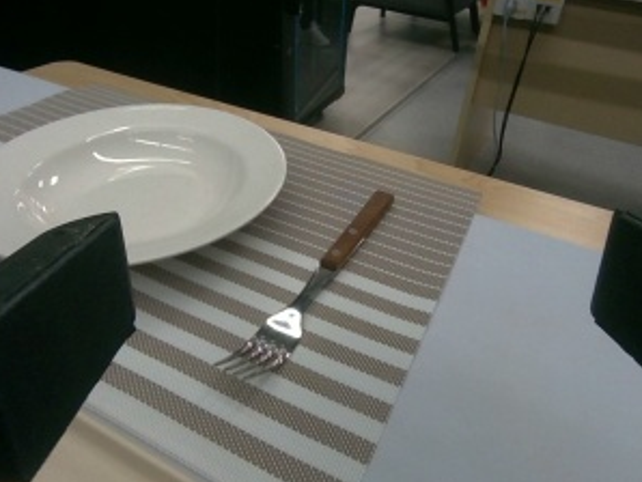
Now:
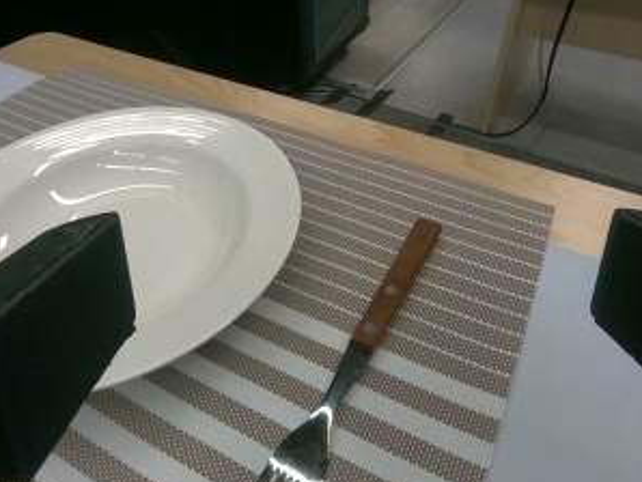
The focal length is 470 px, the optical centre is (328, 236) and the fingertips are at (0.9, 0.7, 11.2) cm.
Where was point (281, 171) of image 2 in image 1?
[271, 148]
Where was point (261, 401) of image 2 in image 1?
[249, 297]
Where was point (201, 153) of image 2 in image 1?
[208, 136]
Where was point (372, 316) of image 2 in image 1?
[338, 245]
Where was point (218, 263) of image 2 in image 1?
[219, 207]
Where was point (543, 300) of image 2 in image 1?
[469, 246]
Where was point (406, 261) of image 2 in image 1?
[364, 215]
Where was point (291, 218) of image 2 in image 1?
[278, 174]
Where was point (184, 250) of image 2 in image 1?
[190, 202]
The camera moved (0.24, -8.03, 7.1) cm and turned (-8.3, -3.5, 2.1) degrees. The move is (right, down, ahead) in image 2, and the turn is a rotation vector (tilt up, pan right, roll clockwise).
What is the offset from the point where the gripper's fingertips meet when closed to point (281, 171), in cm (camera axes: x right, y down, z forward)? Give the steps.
In image 1: (271, 148)
Lens distortion: small
Corrected for the turn = (271, 148) rotated by (8.3, 3.5, -2.1) degrees = (294, 78)
Shift in y = 78 - 171 = -93 px
Pixels from centre = 78 - 236 = -158 px
Depth = (focal length * move down - pixels from centre * move ahead) / shift = (470 * (-8.03) - (-158) * 7.1) / (-93) = (-3774.1 - (-1121.8)) / (-93) = -2652.3 / (-93) = 28.5 cm
Right of the camera = (x - centre x) * depth / focal length = (281 - 328) * 28.5 / 470 = -2.9 cm
Down from the camera = (y - centre y) * depth / focal length = (171 - 236) * 28.5 / 470 = -3.9 cm
Offset = (right, down, depth) - fingertips = (-2.9, -3.9, 28.5) - (0.9, 0.7, 11.2) = (-3.8, -4.6, 17.3) cm
Between the fingers? no
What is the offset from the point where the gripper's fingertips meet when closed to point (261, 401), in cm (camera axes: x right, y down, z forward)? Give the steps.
In image 1: (249, 297)
Lens distortion: small
Corrected for the turn = (249, 297) rotated by (8.3, 3.5, -2.1) degrees = (280, 231)
Shift in y = 231 - 401 = -170 px
Pixels from centre = 231 - 236 = -5 px
Depth = (focal length * move down - pixels from centre * move ahead) / shift = (470 * (-8.03) - (-5) * 7.1) / (-170) = (-3774.1 - (-35.5)) / (-170) = -3738.6 / (-170) = 22.0 cm
Right of the camera = (x - centre x) * depth / focal length = (261 - 328) * 22.0 / 470 = -3.1 cm
Down from the camera = (y - centre y) * depth / focal length = (401 - 236) * 22.0 / 470 = 7.7 cm
Offset = (right, down, depth) - fingertips = (-3.1, 7.7, 22.0) - (0.9, 0.7, 11.2) = (-4.0, 7.0, 10.8) cm
Between the fingers? no
